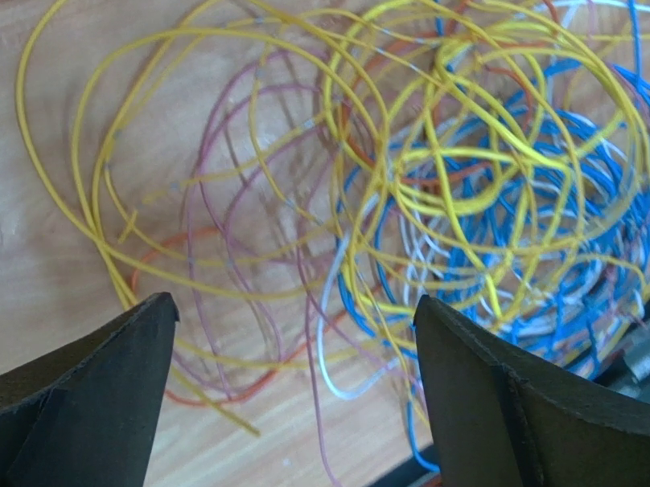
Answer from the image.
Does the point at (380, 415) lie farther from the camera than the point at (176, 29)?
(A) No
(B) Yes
B

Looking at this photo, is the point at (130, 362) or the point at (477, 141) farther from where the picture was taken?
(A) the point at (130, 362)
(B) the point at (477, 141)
B

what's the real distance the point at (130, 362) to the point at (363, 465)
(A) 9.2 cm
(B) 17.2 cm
B

